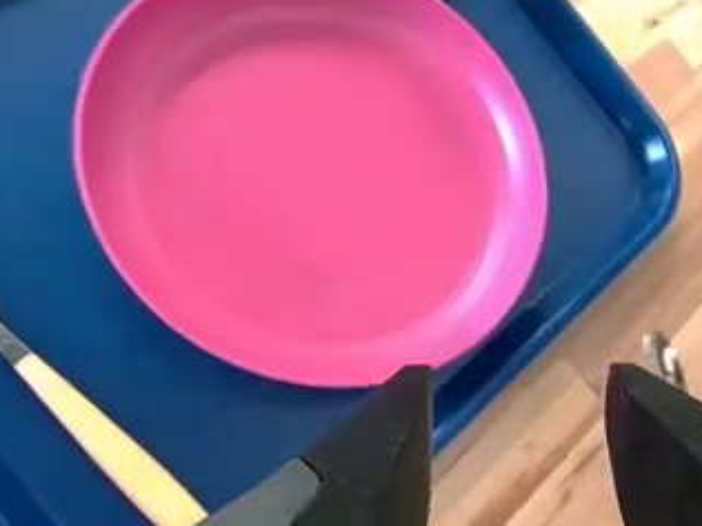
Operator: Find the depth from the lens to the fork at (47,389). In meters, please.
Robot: 0.348 meters
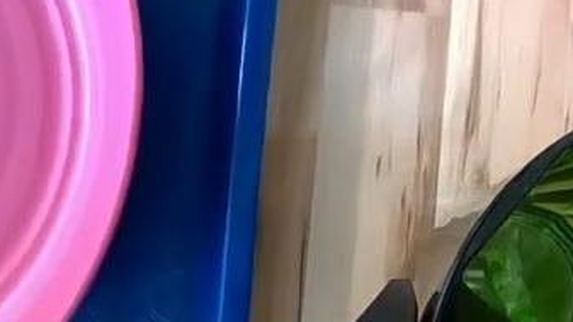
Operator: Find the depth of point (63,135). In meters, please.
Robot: 0.193 meters
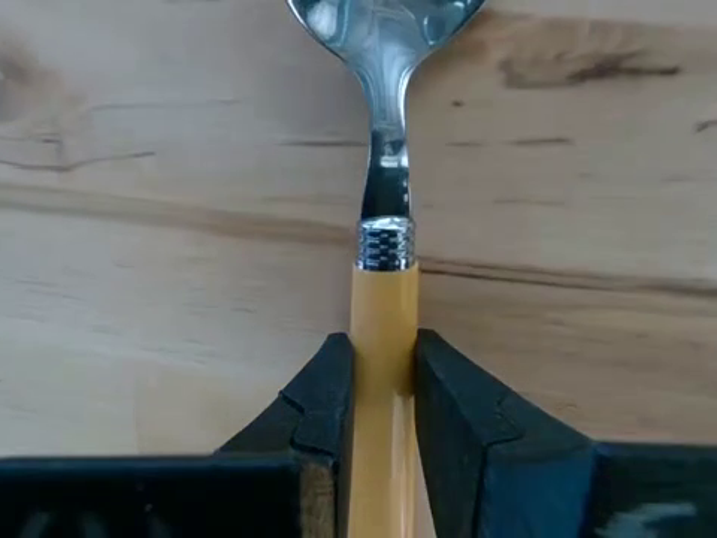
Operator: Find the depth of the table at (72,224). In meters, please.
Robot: 0.114 meters
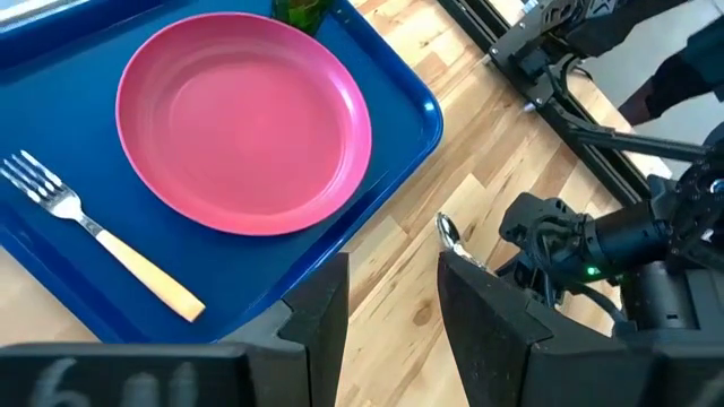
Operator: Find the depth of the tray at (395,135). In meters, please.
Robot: 0.487 meters
